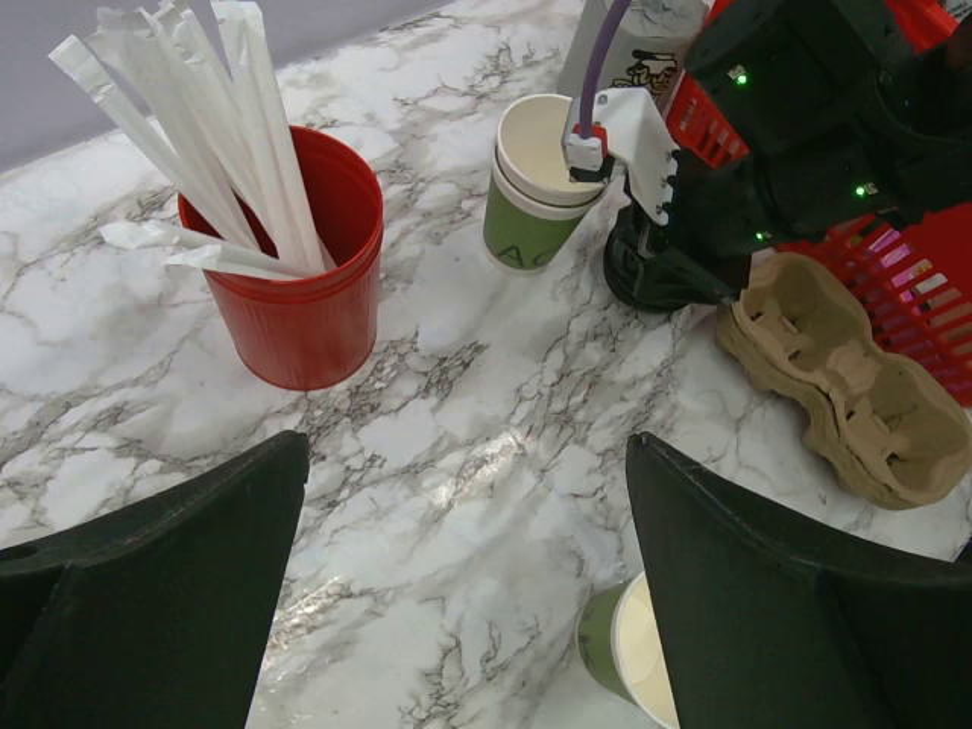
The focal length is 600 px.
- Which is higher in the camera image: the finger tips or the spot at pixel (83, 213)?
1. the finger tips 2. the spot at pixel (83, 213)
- 2
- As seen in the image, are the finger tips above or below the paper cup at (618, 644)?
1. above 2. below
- 1
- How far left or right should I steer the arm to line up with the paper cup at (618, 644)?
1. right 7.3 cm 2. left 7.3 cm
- 1
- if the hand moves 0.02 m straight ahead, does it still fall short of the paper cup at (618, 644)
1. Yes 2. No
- 2
